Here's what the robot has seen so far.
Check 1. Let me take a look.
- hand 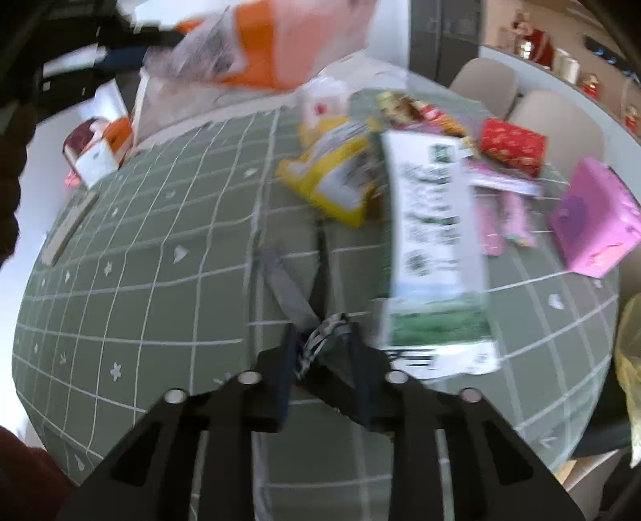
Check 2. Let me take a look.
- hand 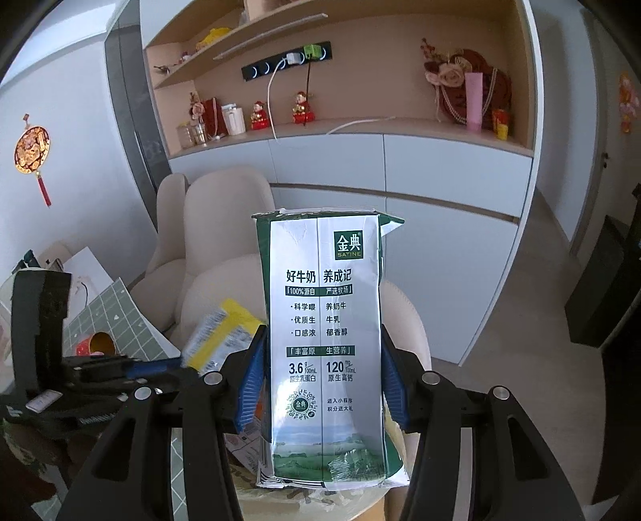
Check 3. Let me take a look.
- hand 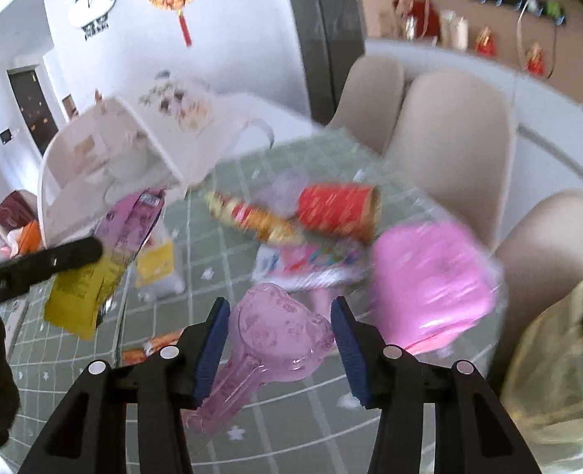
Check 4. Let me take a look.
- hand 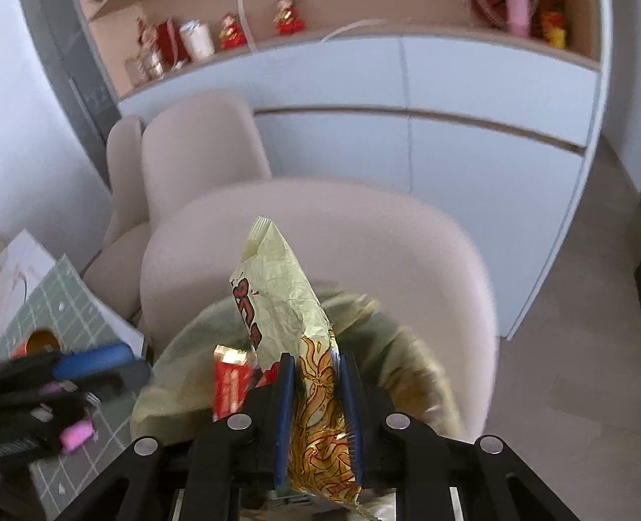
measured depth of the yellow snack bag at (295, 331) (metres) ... 0.126
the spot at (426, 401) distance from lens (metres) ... 0.170
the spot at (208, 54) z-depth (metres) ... 0.902
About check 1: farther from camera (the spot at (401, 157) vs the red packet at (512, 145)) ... red packet at (512, 145)
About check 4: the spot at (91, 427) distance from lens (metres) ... 0.228
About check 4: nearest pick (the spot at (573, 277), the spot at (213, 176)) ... spot at (213, 176)
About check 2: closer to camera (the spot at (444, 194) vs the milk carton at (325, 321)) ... milk carton at (325, 321)
